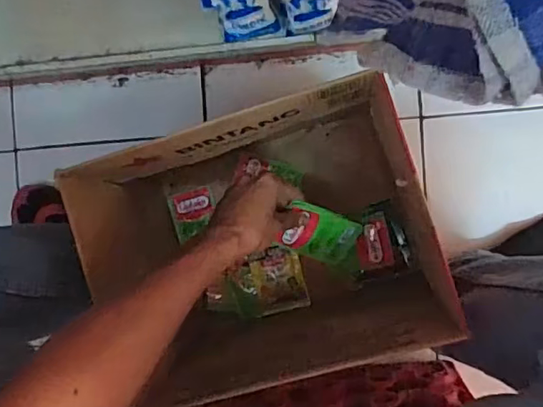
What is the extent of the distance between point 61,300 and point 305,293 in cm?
35.6

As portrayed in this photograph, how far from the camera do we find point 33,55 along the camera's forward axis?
28.59 inches

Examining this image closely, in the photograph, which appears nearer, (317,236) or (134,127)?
(317,236)

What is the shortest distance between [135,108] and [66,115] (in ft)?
0.364

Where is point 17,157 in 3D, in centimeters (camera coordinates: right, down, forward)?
(-39.2, -7.2, 81.2)

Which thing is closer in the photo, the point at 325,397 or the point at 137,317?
the point at 137,317

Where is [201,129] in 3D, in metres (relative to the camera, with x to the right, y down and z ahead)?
(-0.069, -0.072, 0.517)

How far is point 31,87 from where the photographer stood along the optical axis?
79.4cm

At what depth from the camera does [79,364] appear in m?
0.324

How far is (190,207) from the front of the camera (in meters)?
0.783

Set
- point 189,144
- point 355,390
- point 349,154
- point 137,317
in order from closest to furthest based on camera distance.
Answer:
point 137,317 < point 189,144 < point 355,390 < point 349,154

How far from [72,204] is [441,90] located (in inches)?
15.00

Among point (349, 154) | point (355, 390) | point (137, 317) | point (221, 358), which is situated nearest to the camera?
point (137, 317)

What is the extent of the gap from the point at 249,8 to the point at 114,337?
438mm

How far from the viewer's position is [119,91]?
785 millimetres

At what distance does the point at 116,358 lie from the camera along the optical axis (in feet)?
1.144

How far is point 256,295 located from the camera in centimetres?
74.8

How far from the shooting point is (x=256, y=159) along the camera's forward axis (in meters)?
0.745

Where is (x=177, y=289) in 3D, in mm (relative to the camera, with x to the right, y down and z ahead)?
(-72, 65, 406)

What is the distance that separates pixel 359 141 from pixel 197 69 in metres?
0.252

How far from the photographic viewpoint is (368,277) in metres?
0.716

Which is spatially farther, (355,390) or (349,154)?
(349,154)

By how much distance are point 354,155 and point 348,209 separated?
0.247 feet
